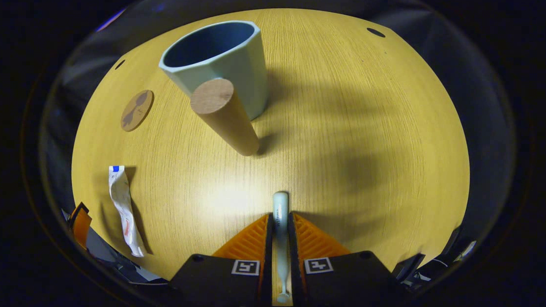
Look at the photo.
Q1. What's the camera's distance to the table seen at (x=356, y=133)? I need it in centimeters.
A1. approximately 16.1 cm

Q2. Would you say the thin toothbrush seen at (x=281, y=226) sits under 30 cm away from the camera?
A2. yes

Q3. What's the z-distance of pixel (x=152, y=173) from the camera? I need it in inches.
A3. approximately 6.3 in

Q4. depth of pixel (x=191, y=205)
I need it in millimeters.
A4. approximately 150 mm

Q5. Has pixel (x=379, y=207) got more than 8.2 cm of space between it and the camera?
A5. yes

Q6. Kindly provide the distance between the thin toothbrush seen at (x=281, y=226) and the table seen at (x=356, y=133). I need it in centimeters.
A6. approximately 13.7 cm

